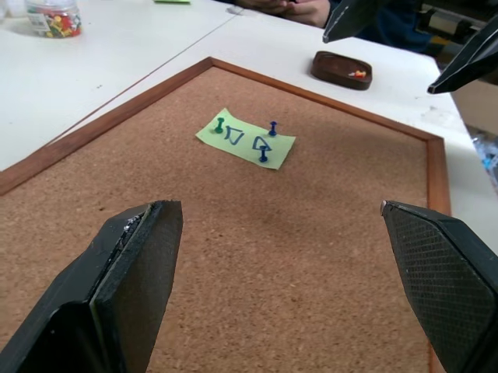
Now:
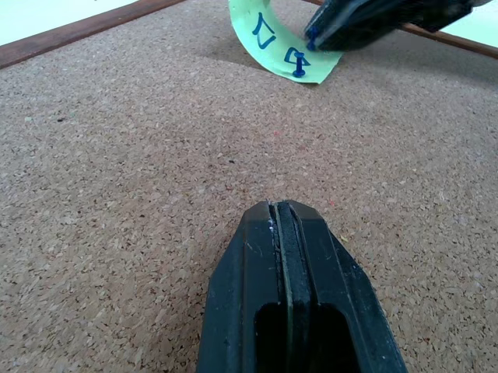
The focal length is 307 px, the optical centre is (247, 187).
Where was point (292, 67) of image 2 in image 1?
[258, 153]
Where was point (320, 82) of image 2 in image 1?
[278, 168]
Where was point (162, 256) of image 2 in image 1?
[184, 304]
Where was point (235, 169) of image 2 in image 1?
[223, 241]
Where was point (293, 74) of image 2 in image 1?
[259, 159]
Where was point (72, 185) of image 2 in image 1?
hidden
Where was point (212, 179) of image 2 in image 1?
[209, 249]
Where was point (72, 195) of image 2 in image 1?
hidden
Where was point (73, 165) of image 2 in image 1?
hidden
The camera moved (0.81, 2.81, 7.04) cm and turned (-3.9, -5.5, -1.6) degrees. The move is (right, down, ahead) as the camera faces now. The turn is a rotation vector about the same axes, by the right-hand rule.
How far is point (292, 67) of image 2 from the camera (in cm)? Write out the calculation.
Match in image 1: (258, 153)
Lens distortion: small
Corrected for the turn = (258, 153) rotated by (3.9, 5.5, 1.6) degrees = (289, 132)
Shift in y = 132 - 67 = 65 px
Pixels from centre = 132 - 187 = -55 px
Depth = (focal length * move down - pixels from centre * move ahead) / shift = (307 * 2.81 - (-55) * 7.04) / 65 = (862.67 - (-387.2)) / 65 = 1249.87 / 65 = 19.2 cm
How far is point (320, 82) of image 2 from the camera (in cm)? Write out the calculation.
Match in image 1: (278, 168)
Lens distortion: small
Corrected for the turn = (278, 168) rotated by (3.9, 5.5, 1.6) degrees = (309, 148)
Shift in y = 148 - 82 = 66 px
Pixels from centre = 148 - 187 = -39 px
Depth = (focal length * move down - pixels from centre * move ahead) / shift = (307 * 2.81 - (-39) * 7.04) / 66 = (862.67 - (-274.56)) / 66 = 1137.23 / 66 = 17.2 cm
